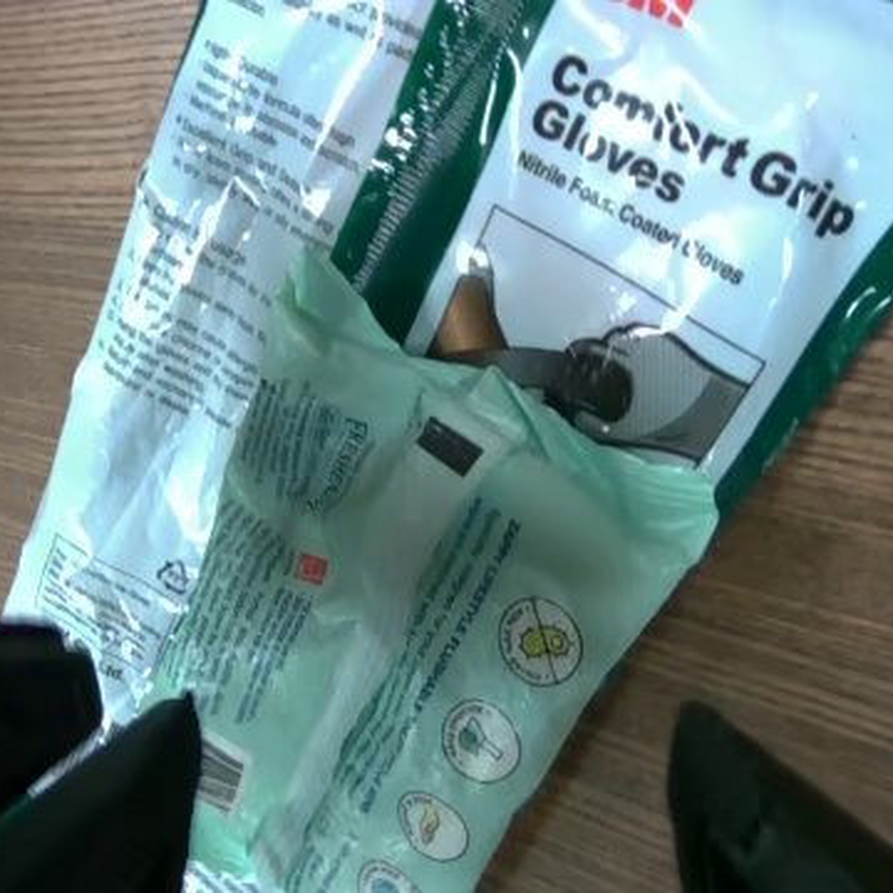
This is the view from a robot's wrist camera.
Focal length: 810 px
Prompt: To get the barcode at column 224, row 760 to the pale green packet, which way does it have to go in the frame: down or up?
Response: up

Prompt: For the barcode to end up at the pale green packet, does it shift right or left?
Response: right

